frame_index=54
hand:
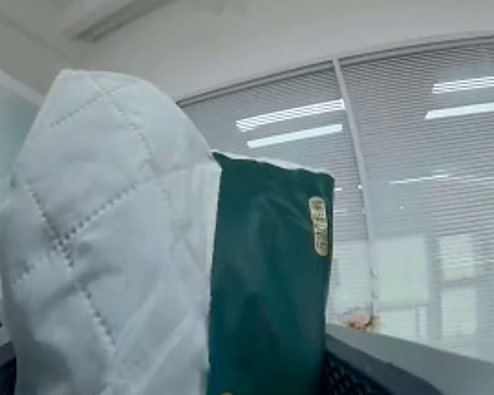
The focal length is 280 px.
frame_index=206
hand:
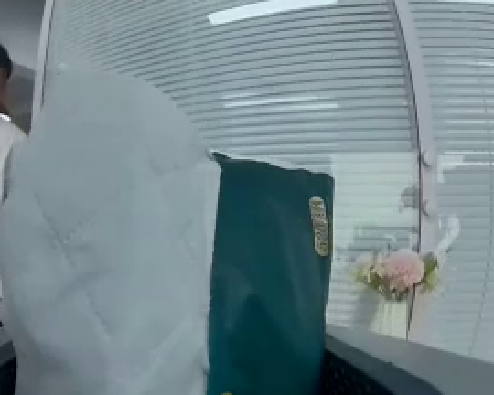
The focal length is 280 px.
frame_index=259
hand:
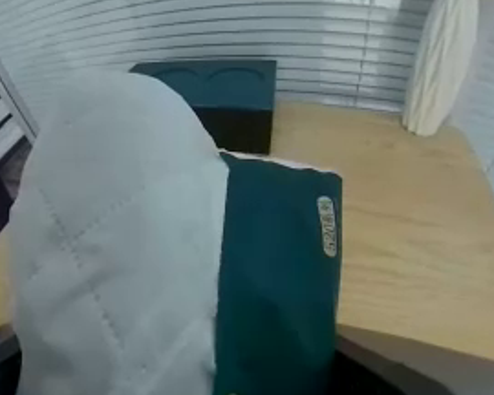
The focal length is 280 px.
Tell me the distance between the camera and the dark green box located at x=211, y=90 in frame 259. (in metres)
0.35 m
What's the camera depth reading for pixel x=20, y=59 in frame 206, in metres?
0.84 m
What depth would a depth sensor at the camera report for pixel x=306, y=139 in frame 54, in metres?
1.47 m
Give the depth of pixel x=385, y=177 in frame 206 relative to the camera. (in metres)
0.55 m
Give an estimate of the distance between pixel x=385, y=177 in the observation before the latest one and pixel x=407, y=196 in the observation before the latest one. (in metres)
0.06 m
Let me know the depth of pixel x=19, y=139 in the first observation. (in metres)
1.35 m
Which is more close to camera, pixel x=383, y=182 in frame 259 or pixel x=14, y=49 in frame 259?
pixel x=383, y=182 in frame 259
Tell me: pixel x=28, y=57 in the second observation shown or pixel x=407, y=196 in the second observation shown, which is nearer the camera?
pixel x=407, y=196 in the second observation shown
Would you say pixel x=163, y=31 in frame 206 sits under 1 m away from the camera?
yes
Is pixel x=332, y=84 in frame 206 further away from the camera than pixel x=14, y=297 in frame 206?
yes
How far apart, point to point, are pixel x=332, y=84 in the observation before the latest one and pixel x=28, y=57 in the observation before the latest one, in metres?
1.16 m
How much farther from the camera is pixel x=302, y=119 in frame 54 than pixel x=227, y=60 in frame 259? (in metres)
1.10 m
